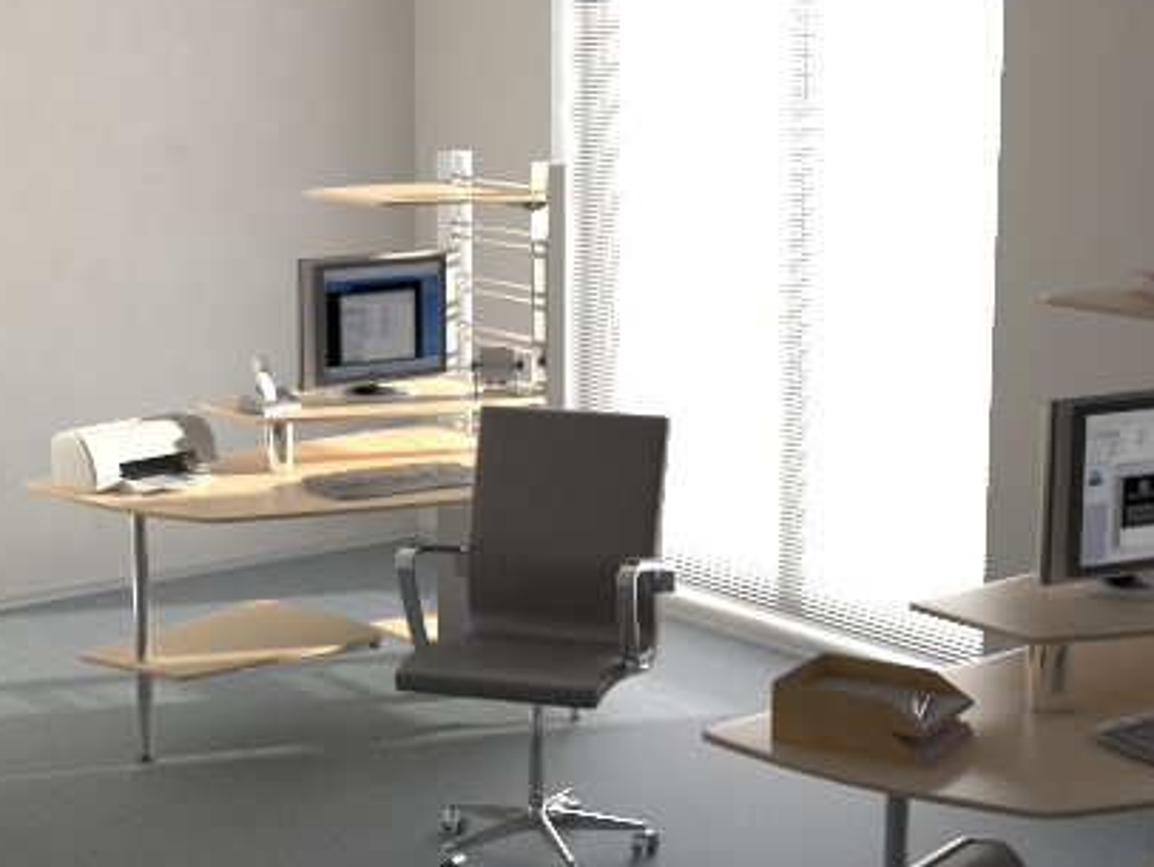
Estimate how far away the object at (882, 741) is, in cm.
468.7
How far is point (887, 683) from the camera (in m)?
4.646
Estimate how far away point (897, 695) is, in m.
4.674
